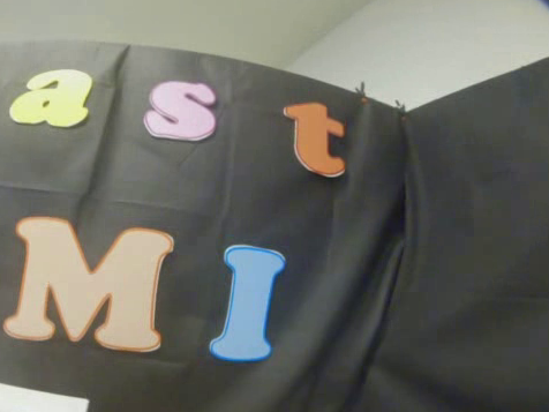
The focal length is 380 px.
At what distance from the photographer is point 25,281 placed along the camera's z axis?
2.152ft

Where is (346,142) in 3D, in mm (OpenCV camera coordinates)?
(237, -228, 1136)

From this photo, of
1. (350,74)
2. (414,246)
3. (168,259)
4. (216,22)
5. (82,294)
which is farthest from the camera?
(216,22)

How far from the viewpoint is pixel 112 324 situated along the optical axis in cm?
70.4

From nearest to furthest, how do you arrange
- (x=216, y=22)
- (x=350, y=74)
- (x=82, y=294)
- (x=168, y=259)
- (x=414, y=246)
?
(x=82, y=294) → (x=168, y=259) → (x=414, y=246) → (x=350, y=74) → (x=216, y=22)

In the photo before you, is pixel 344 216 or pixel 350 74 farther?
pixel 350 74

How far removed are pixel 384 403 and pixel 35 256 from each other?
0.957 metres

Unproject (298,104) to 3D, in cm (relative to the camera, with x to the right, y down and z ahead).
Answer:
(9.7, -35.7, 112.7)

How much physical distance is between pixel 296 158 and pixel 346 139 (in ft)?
0.708

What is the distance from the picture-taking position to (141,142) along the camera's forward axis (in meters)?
0.889

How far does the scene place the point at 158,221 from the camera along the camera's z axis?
2.720 ft

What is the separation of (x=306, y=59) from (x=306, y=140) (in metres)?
1.540

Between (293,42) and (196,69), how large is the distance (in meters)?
1.534

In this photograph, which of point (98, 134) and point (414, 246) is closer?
point (98, 134)

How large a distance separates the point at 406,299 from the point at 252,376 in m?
0.473

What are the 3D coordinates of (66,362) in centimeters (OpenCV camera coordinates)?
(-43.5, 38.1, 63.2)

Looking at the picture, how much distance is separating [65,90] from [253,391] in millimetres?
1022

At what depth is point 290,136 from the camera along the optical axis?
1064 mm

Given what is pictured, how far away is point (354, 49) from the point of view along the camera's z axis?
5.976ft

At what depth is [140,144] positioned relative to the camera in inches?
34.86

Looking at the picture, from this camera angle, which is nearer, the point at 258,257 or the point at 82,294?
the point at 82,294

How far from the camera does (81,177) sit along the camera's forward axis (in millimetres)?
790

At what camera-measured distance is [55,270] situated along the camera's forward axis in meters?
0.692
